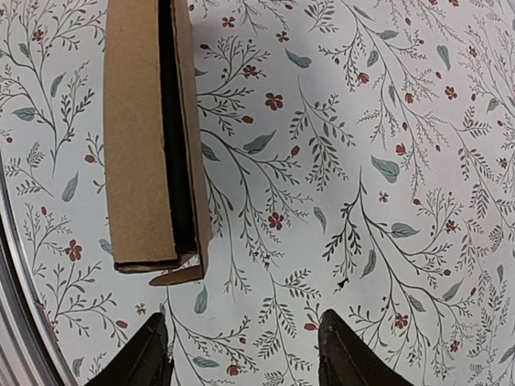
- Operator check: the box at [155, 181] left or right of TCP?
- Left
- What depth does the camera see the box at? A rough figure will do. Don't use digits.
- Thirteen centimetres
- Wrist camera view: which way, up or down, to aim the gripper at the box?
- Up
